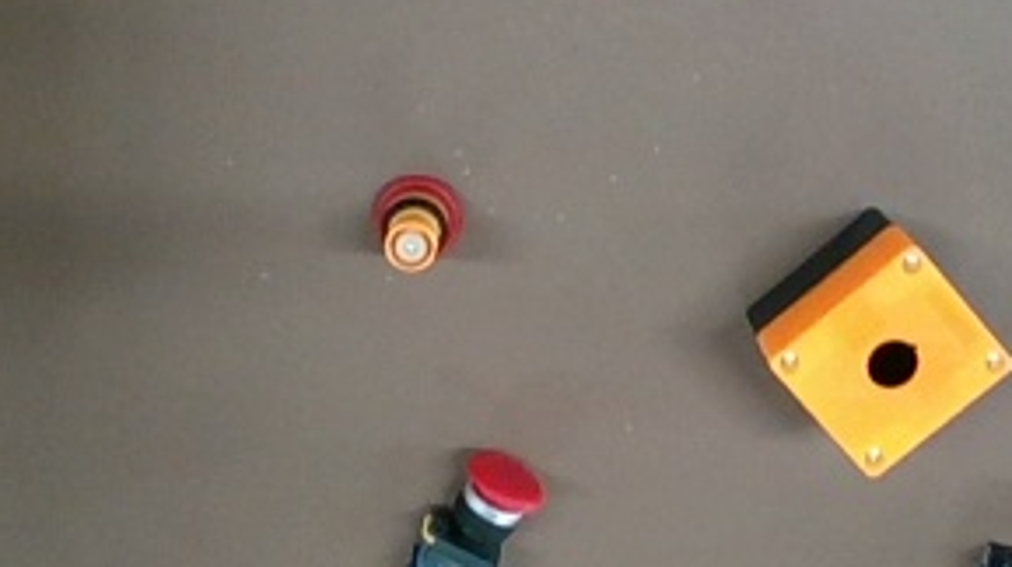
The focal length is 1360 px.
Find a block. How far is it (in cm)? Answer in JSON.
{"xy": [870, 334], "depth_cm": 55.5}
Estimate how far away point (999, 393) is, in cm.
63.4
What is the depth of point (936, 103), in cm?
59.8
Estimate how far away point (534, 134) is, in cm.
59.2
